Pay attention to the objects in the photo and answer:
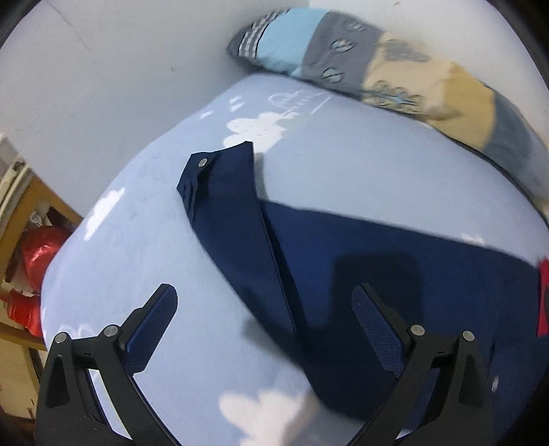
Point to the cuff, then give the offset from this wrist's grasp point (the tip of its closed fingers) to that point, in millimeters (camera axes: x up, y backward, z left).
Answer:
(202, 163), offset (114, -122, 78)

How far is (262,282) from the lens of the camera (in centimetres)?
17.3

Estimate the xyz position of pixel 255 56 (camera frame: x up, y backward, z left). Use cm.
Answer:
(39.5, -37.8, 2.2)

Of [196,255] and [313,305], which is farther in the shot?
[196,255]

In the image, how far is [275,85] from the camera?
1.345ft

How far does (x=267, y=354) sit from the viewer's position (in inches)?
6.51

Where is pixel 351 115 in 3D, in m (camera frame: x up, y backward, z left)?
(0.197, -0.320, -0.155)

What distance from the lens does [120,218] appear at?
27.1cm

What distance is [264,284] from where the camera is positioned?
17.3cm

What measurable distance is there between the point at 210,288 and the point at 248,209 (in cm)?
8.9

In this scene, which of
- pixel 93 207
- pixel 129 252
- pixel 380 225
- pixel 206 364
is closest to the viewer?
pixel 206 364

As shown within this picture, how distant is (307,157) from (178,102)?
1.057ft

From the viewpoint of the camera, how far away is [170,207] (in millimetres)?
266

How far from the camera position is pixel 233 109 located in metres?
0.374

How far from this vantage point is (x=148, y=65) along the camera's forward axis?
0.277 metres

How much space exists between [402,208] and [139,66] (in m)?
0.497

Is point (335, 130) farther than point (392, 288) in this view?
Yes

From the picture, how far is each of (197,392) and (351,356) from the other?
0.483ft

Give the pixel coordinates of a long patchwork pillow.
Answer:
(395,79)
